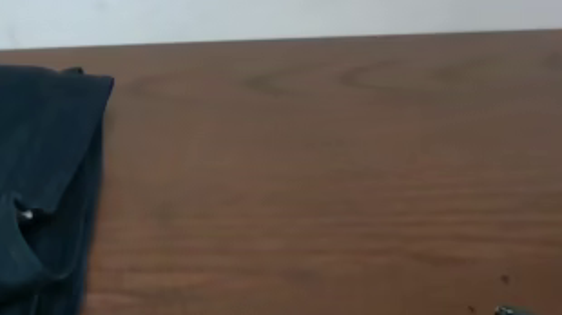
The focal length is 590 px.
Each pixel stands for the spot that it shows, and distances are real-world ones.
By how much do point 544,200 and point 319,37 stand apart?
0.999 ft

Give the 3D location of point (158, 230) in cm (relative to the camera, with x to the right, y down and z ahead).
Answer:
(-7.8, 4.6, 36.7)

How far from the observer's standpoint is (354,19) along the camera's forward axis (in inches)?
25.85

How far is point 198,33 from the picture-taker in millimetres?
612

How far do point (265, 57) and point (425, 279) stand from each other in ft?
1.032

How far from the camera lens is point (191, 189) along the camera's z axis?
1.334 ft

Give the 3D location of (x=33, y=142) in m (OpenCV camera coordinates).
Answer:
(-0.163, -0.010, 0.370)

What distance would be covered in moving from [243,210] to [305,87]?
7.59 inches

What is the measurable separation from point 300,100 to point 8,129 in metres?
0.254

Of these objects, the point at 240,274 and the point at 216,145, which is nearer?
the point at 240,274

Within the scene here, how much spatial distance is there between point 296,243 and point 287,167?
8.4cm

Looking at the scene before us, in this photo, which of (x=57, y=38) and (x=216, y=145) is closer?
(x=216, y=145)

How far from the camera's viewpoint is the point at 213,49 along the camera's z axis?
60.5 centimetres

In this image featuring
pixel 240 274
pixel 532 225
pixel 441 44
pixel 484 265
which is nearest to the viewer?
pixel 240 274

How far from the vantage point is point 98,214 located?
37.3 cm

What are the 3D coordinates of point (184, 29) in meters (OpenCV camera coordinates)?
(-0.103, -0.134, 0.605)

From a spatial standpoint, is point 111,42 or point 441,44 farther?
point 441,44

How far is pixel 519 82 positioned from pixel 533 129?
0.093 m

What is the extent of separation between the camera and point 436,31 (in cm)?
69.8

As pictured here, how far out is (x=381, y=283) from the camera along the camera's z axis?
35.4cm

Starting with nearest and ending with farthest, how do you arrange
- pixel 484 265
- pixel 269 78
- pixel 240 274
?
1. pixel 240 274
2. pixel 484 265
3. pixel 269 78

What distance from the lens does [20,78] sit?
417 mm

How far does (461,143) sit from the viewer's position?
0.498 meters
